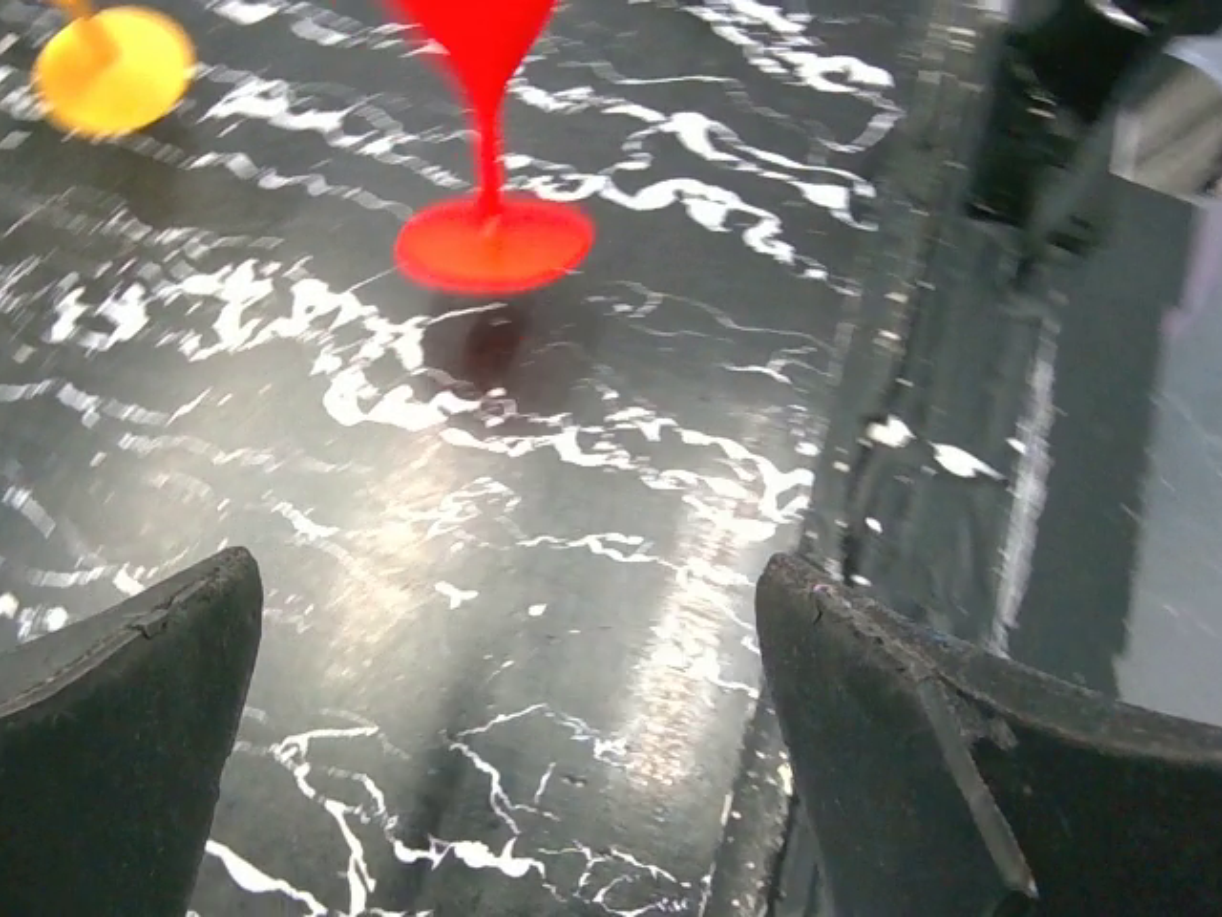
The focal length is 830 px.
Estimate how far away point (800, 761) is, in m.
0.126
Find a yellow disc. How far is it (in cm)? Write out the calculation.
Pixel: (115, 65)
Opposite edges: (40, 100), (190, 43)
Apparent size = √((190 - 40)² + (100 - 43)²) = 160 px
Physical size ≈ 7.9 cm
Distance from the camera = focal length × physical size / apparent size = 830 × 7.9 / 160 = 41.0 cm
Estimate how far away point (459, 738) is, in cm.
33.0
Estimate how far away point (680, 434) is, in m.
0.371
